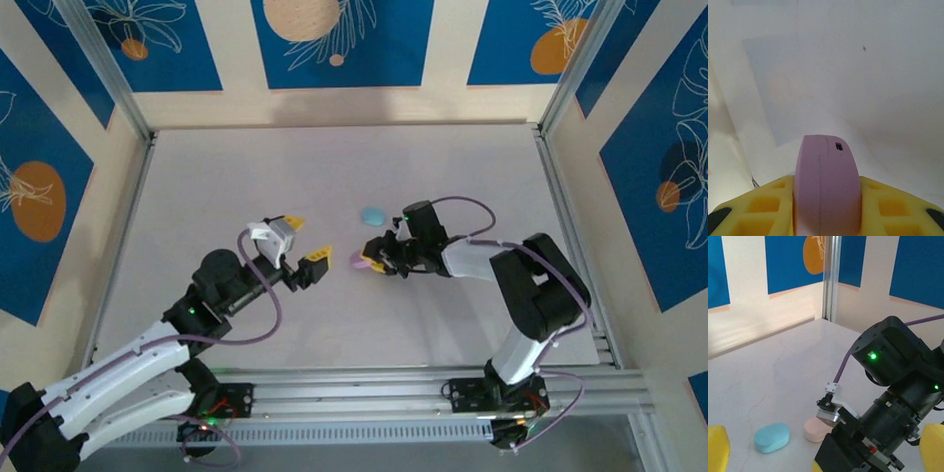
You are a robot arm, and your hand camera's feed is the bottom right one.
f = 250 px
Is the gap between the camera and the spot at pixel 781,261 smaller than 200 cm? yes
What's the camera-distance offset of the spot at pixel 832,316 beyond the peach case at 817,429, in cm? 53.8
Which is at a greater distance from the camera, the spot at pixel 751,238 or the spot at pixel 719,454? spot at pixel 751,238
